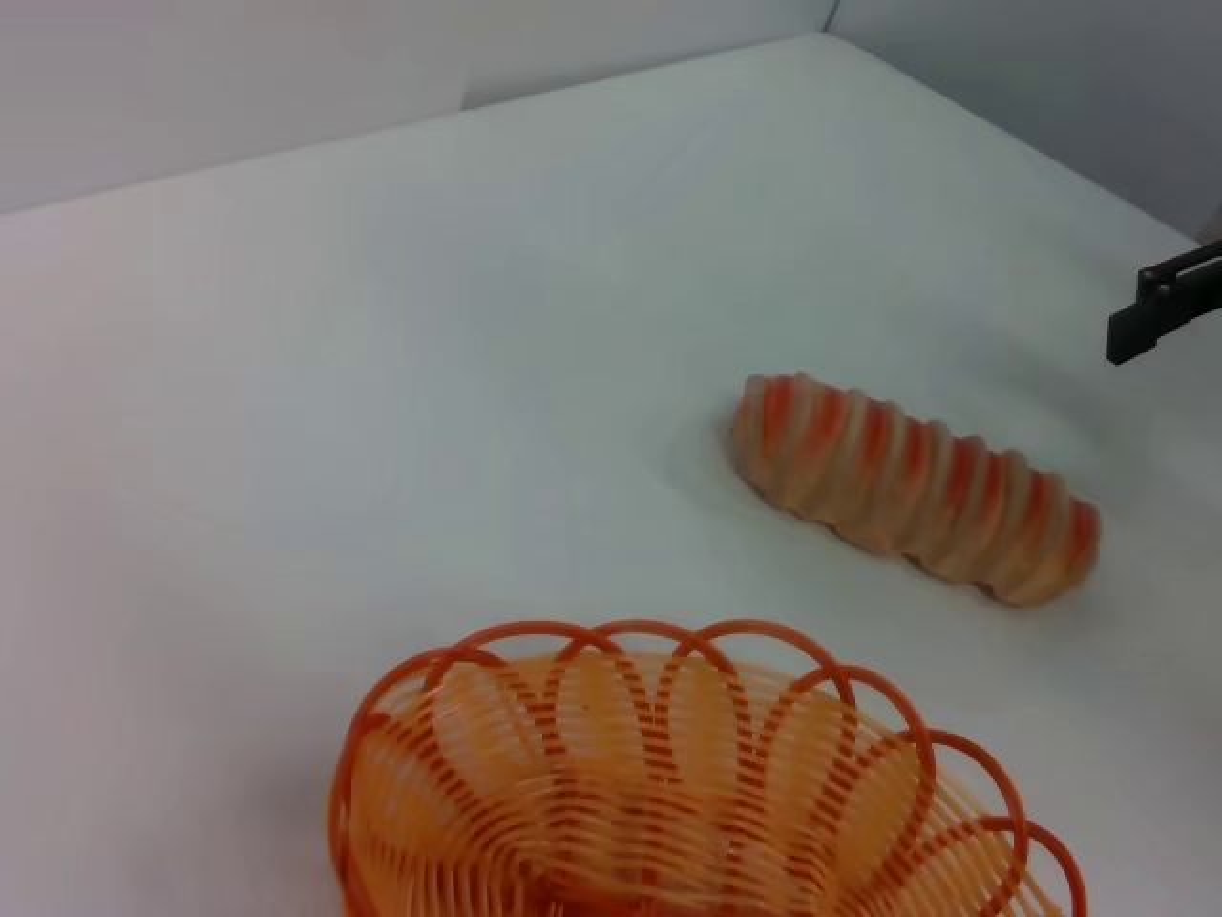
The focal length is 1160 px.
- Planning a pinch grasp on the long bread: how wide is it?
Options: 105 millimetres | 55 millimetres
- 55 millimetres
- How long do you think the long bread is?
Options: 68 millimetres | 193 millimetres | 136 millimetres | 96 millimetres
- 136 millimetres
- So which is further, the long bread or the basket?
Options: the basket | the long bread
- the long bread
